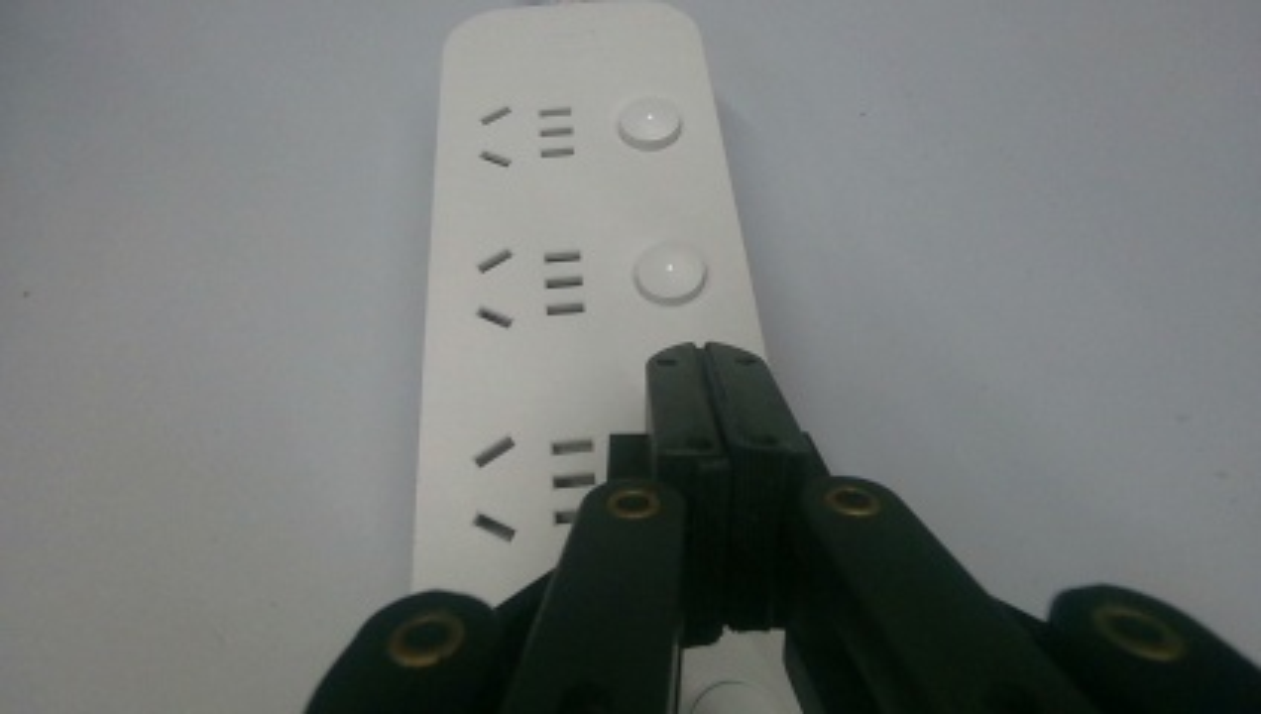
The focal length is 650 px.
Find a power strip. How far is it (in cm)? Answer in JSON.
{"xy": [590, 266], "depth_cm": 13.6}
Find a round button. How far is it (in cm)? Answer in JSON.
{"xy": [649, 123], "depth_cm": 15.2}
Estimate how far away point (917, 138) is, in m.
0.195
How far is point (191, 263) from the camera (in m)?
0.174
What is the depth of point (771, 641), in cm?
8.5
